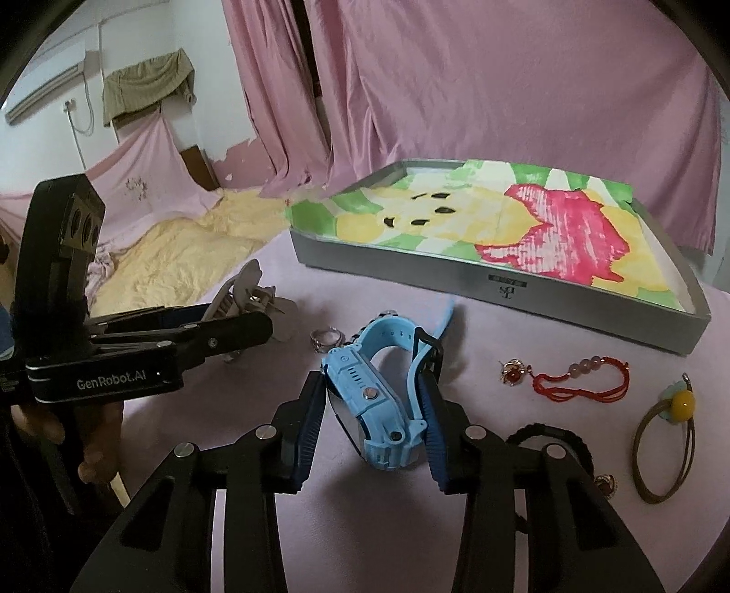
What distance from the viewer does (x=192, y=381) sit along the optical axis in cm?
17.2

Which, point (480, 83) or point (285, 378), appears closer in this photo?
point (285, 378)

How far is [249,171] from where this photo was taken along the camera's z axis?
177.8 centimetres

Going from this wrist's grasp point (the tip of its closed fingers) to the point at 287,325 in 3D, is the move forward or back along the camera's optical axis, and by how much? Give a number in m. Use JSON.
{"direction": "forward", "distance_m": 0.056}

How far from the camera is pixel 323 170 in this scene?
1.356m

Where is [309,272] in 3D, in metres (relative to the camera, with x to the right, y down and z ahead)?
(-0.052, -0.031, 0.246)

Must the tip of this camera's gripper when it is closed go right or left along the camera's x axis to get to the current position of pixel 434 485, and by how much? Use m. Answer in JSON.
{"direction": "right", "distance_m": 0.028}

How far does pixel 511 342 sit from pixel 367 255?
0.113 m

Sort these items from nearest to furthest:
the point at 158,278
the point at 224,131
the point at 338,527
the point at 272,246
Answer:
the point at 338,527
the point at 272,246
the point at 158,278
the point at 224,131

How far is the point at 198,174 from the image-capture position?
6.292 ft

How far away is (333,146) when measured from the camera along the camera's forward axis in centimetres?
103.5

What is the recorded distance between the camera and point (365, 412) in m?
0.096

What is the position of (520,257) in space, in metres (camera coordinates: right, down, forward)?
(0.124, -0.040, 0.201)

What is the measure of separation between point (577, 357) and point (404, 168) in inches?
13.76

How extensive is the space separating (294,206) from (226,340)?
15.6cm

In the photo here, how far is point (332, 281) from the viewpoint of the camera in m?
0.228

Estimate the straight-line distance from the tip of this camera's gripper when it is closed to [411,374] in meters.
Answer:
0.025

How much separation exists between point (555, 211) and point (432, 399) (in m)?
0.288

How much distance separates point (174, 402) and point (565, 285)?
0.866 ft

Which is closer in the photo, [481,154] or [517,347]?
[517,347]

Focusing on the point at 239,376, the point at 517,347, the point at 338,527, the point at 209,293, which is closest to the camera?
the point at 338,527

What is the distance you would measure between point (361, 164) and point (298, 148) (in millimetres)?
784

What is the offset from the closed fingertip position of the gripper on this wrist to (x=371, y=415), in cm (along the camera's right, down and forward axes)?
(0.0, 0.2, -3.4)

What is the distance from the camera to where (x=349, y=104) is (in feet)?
2.710

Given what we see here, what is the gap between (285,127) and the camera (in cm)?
132.1

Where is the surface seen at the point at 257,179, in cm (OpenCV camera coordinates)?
(-81.9, -94.5, 180.7)

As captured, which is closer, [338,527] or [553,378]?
[338,527]
